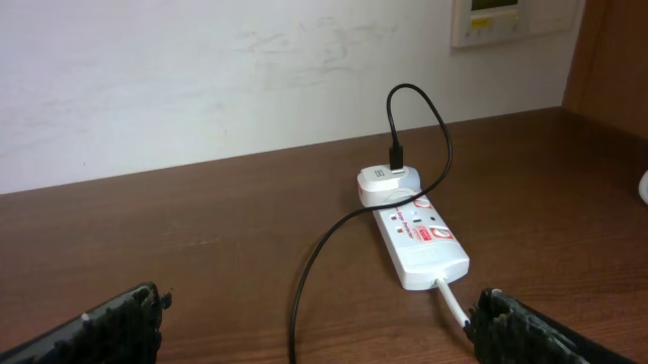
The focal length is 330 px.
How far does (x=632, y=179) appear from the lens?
416mm

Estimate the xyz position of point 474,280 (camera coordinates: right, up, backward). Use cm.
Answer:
(14.3, -9.3, -30.5)

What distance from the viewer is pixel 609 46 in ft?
1.793

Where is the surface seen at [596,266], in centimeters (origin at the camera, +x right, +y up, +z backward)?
(25.7, -7.9, -30.3)

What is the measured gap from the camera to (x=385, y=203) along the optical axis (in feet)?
1.219

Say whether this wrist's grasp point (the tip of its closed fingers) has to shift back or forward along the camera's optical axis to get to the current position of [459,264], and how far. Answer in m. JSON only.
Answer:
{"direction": "forward", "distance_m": 0.203}

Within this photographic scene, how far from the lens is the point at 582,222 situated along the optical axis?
1.171ft

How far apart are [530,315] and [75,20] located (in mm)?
644

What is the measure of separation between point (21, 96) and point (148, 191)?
0.824 ft

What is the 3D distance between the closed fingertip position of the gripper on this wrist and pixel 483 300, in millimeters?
46

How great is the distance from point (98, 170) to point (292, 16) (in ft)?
1.458

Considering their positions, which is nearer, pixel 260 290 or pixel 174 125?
pixel 260 290

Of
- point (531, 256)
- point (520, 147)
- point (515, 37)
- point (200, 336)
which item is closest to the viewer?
point (200, 336)

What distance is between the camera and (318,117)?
1.995ft

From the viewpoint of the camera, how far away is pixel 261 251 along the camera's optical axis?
377 millimetres

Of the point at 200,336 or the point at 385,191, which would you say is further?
the point at 385,191

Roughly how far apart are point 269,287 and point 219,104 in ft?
1.200

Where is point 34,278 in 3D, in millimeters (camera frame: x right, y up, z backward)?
(-335, -114, -381)

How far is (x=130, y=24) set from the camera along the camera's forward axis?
0.498m

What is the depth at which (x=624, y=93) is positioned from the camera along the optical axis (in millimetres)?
533

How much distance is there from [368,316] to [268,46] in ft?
1.450

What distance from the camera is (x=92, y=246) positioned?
42.4 centimetres

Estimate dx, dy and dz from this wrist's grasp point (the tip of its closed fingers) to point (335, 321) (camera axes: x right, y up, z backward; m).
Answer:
(0.013, -0.087, -0.191)

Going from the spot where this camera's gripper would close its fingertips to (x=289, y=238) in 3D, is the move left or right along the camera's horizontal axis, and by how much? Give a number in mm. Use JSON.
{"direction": "left", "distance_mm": 38}

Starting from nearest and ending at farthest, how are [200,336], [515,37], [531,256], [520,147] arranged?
[200,336] < [531,256] < [520,147] < [515,37]

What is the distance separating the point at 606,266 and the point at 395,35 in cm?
43.5
